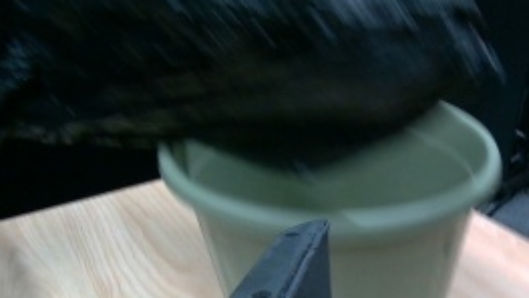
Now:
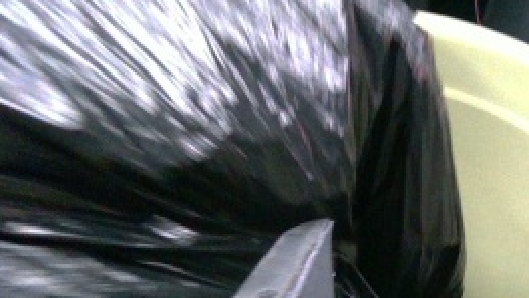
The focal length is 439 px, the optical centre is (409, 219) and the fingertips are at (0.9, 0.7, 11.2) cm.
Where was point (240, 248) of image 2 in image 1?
[266, 140]
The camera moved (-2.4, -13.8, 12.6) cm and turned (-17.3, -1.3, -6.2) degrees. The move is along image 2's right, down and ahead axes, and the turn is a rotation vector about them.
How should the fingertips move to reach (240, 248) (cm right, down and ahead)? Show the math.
In image 1: (266, 140)
Lens distortion: small
Corrected for the turn = (266, 140) rotated by (17.3, 1.3, 6.2) degrees = (279, -25)
Disparity in y = -25 - 248 = -273 px
Pixels from centre = -25 - 219 = -244 px
Depth = (focal length · move down - pixels from centre · move ahead) / disparity = (439 · (-13.8) - (-244) · 12.6) / (-273) = (-6058.2 - (-3074.4)) / (-273) = -2983.8 / (-273) = 10.9 cm
Right of the camera = (x - centre x) · depth / focal length = (240 - 409) · 10.9 / 439 = -4.2 cm
Down from the camera = (y - centre y) · depth / focal length = (248 - 219) · 10.9 / 439 = 0.7 cm
Offset = (right, down, depth) - fingertips = (-4.2, 0.7, 10.9) - (0.9, 0.7, 11.2) = (-5.1, 0.0, -0.3) cm
Between the fingers? no
